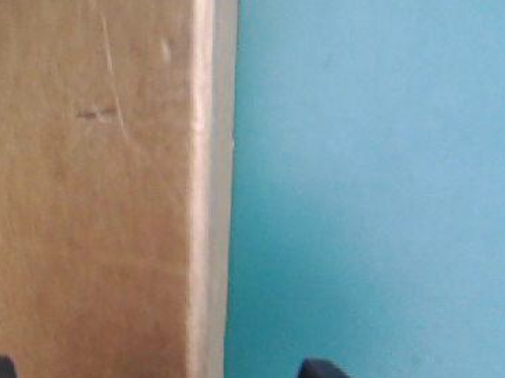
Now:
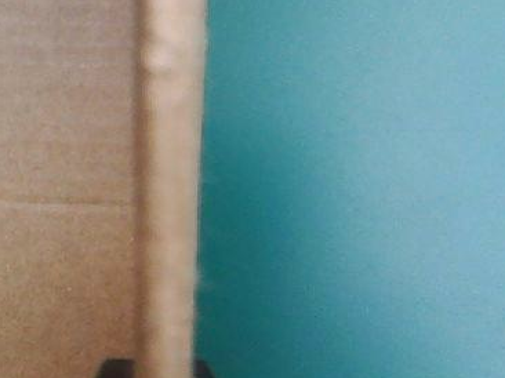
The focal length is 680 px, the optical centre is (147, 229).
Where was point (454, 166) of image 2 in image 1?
out of view
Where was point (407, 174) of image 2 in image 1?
out of view
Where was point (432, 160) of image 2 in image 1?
out of view
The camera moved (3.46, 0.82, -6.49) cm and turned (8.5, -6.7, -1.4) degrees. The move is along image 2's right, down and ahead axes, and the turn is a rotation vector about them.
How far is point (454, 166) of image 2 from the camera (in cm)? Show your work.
Match in image 1: out of view, so can't triangulate
Depth: about 26.6 cm
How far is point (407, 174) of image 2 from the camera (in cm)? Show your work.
Match in image 1: out of view, so can't triangulate
Depth: about 27.1 cm
